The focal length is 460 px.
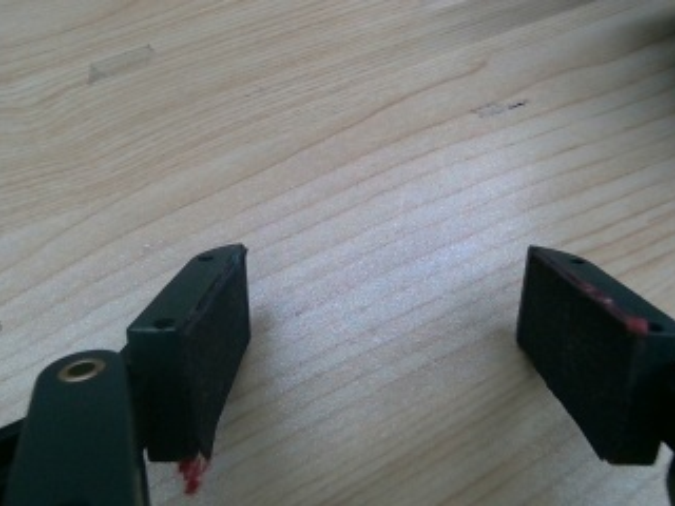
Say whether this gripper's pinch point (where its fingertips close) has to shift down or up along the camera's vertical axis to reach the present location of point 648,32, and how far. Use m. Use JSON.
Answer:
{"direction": "up", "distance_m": 0.105}

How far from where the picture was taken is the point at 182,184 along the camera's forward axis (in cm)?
15.2

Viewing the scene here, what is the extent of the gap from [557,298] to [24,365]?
128mm

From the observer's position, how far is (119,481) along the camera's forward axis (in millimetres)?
49

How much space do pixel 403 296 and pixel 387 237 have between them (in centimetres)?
2.1

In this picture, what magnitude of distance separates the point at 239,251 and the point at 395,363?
0.187 feet

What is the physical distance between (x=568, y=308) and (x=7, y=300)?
140 mm

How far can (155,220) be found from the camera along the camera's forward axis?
14.4cm

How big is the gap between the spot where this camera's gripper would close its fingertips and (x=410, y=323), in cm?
2.6

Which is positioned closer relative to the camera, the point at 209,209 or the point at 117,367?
the point at 117,367

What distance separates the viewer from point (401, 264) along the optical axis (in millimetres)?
142

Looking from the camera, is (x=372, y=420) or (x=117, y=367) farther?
(x=372, y=420)

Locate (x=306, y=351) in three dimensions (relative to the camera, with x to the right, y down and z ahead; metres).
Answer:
(-0.009, 0.027, 0.129)

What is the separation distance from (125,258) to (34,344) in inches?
1.28

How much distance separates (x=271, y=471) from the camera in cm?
11.3

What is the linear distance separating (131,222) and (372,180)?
7.9cm

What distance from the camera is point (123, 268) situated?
0.136 meters

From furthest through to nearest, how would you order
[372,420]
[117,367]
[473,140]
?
[473,140] → [372,420] → [117,367]

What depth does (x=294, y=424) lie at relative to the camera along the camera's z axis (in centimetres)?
11.9

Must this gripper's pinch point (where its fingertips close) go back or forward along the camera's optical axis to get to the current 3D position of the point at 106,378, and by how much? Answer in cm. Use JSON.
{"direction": "back", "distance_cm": 4.9}

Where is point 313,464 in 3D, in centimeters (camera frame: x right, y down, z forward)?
(-0.6, 5.3, 11.5)

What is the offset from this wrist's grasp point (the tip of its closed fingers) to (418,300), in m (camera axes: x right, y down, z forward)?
(0.014, 0.007, 0.024)

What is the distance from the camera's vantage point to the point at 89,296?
5.09 inches

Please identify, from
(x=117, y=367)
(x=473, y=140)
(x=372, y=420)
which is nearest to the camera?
(x=117, y=367)

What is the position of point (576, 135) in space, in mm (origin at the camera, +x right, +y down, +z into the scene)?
(89, -44, 169)

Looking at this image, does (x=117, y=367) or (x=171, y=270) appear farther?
(x=171, y=270)

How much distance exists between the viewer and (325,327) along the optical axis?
0.132 m
